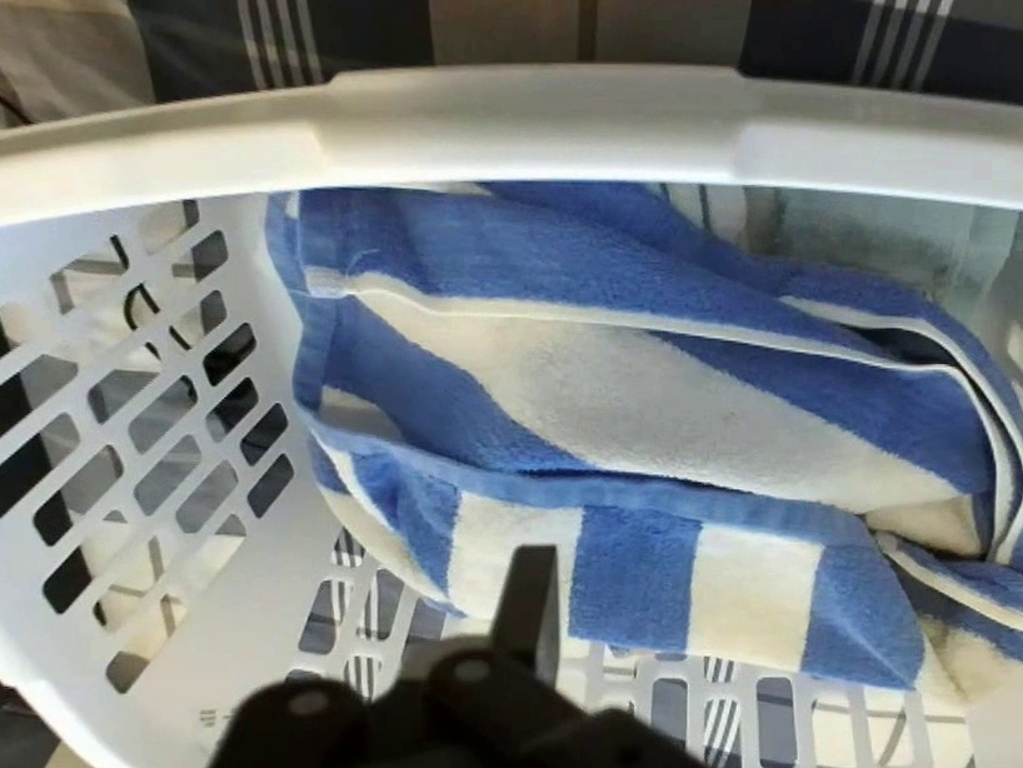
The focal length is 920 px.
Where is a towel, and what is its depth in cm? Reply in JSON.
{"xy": [607, 389], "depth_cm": 43.8}
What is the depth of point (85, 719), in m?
0.48
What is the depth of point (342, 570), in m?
0.61
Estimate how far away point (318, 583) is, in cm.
59.5
